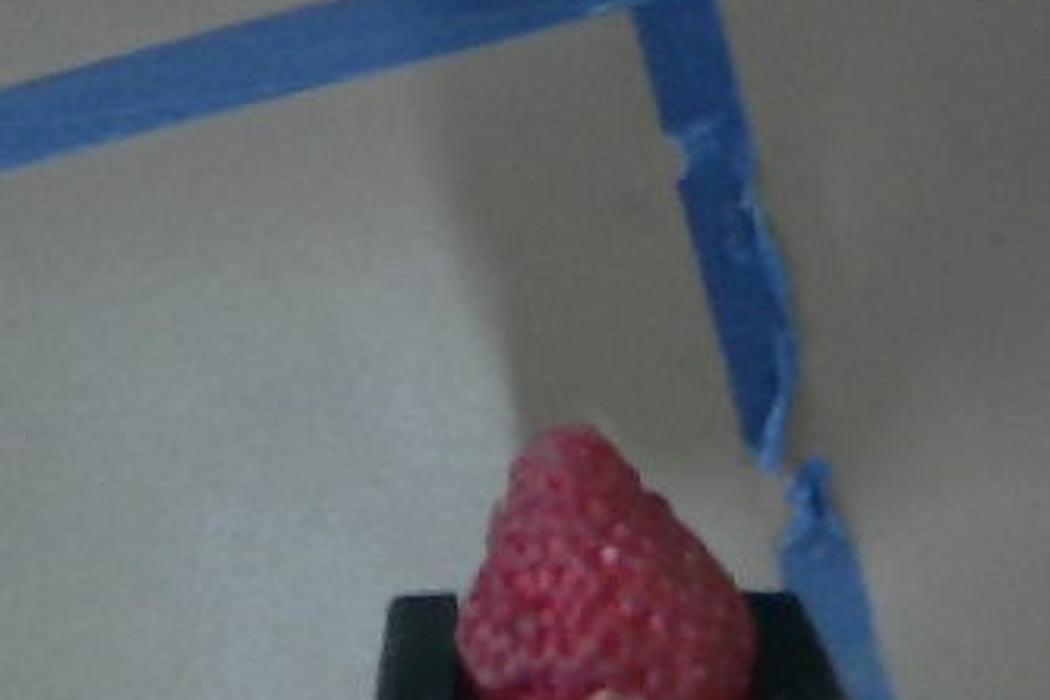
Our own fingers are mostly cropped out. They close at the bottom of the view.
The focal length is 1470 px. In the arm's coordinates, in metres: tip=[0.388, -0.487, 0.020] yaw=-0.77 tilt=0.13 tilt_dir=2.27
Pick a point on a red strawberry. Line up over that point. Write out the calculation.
Red strawberry: pixel (606, 647)
Where the gripper would land: (595, 685)
Gap right in the image ≈ 0.003 m
Gap up in the image ≈ 0.014 m
Image right, in the arm's axes = (cos(yaw), sin(yaw)) = (cos(-0.77), sin(-0.77)) = (0.718, -0.696)
Image up, in the arm's axes = (-sin(yaw), cos(yaw)) = (0.696, 0.718)
Move = gap right × image right + gap up × image up = 0.003 × (0.718, -0.696) + 0.014 × (0.696, 0.718) = (0.012, 0.008) m
Goal = tip + move = (0.388, -0.487) + (0.012, 0.008) = (0.400, -0.479) m
Length of the move = √(0.012² + 0.008²) = 0.014 m
Lined up to begin with (within 0.02 m)? 0.014 < 0.02, so yes
